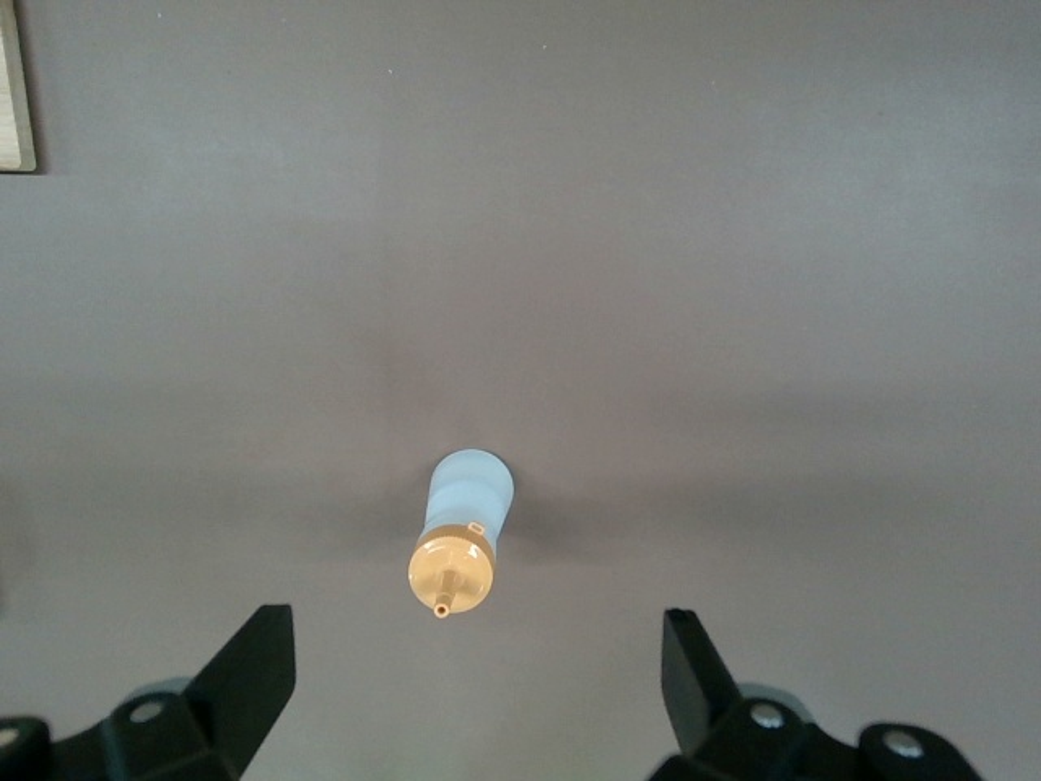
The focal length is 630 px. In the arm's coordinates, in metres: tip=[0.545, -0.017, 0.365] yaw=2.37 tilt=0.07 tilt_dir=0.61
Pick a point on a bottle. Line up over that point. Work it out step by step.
Bottle: pixel (469, 518)
Spot straight below the gripper: (512, 383)
Gap right in the picture ≈ -0.027 m
Gap up in the picture ≈ -0.071 m
Picture right, in the arm's axes = (cos(yaw), sin(yaw)) = (cos(2.37), sin(2.37)) = (-0.717, 0.697)
Picture up, in the arm's axes = (-sin(yaw), cos(yaw)) = (-0.697, -0.717)
Move = gap right × picture right + gap up × picture up = -0.027 × (-0.717, 0.697) + (-0.071) × (-0.697, -0.717) = (0.069, 0.032) m
Target = tip + move = (0.545, -0.017) + (0.069, 0.032) = (0.614, 0.015) m
Length of the move = √(0.069² + 0.032²) = 0.076 m
Lined up to begin with (within 0.02 m)? 0.076 ≥ 0.02, so no
